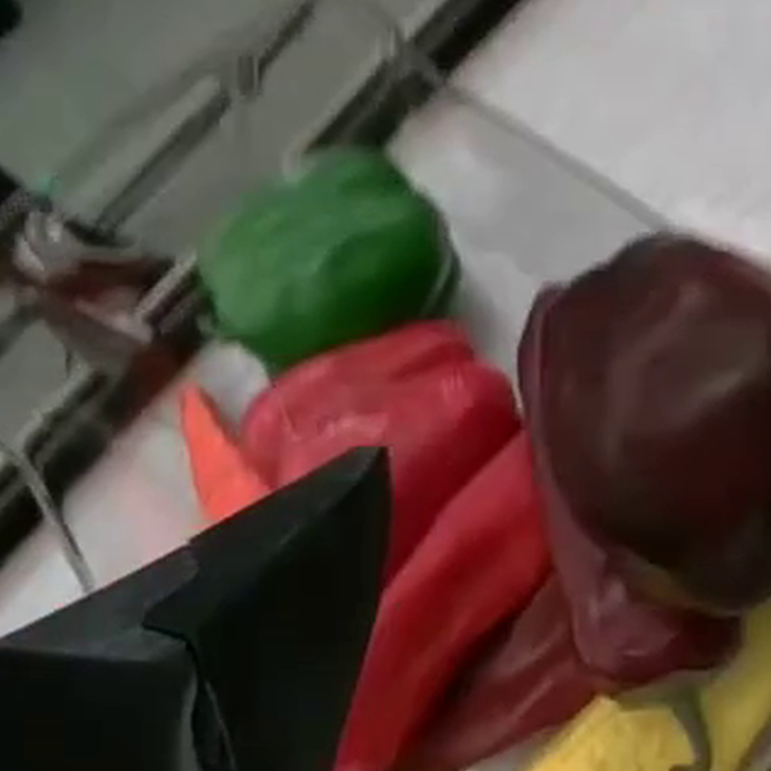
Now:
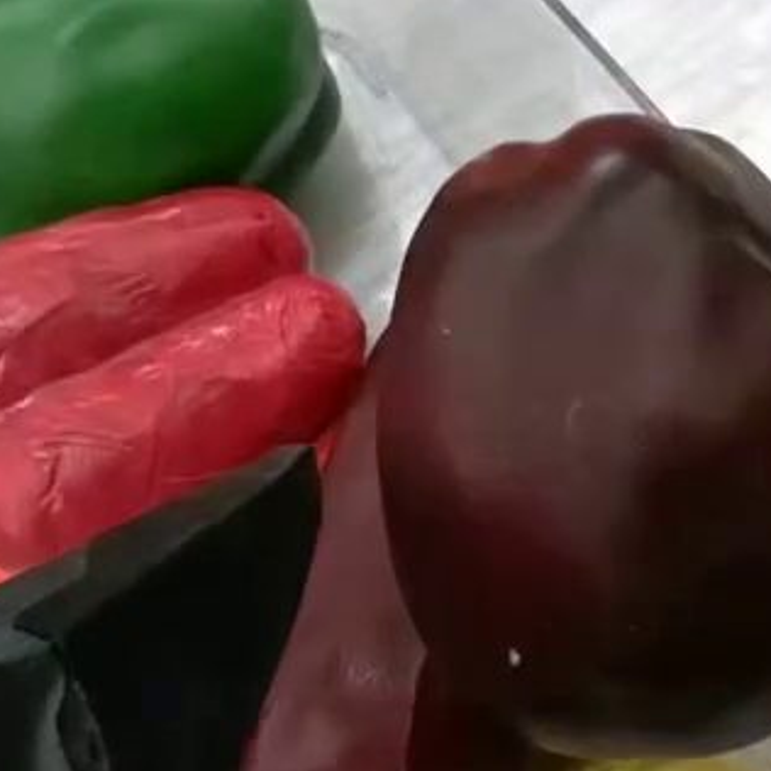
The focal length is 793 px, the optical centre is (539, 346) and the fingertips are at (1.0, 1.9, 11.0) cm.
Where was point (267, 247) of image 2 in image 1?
[444, 351]
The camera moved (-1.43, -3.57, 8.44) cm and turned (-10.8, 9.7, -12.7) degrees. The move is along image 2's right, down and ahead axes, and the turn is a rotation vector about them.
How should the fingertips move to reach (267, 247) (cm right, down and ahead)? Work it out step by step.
Match in image 1: (444, 351)
Lens distortion: small
Without the rotation = (444, 351) rotated by (10.8, -9.7, 12.7) degrees = (320, 160)
Parallax in y = 160 − 247 = -87 px
Pixels from centre = 160 − 346 = -186 px
Depth = (focal length × move down − pixels from centre × move ahead) ÷ parallax = (793 × (-3.57) − (-186) × 8.44) ÷ (-87) = (-2831.01 − (-1569.84)) ÷ (-87) = -1261.17 ÷ (-87) = 14.5 cm
Right of the camera = (x − centre x) × depth ÷ focal length = (267 − 539) × 14.5 ÷ 793 = -5.0 cm
Down from the camera = (y − centre y) × depth ÷ focal length = (247 − 346) × 14.5 ÷ 793 = -1.8 cm
From the fingertips = (right, down, depth) − fingertips = (-5.0, -1.8, 14.5) − (1.0, 1.9, 11.0) = (-6.0, -3.7, 3.5) cm
Between the fingers? no
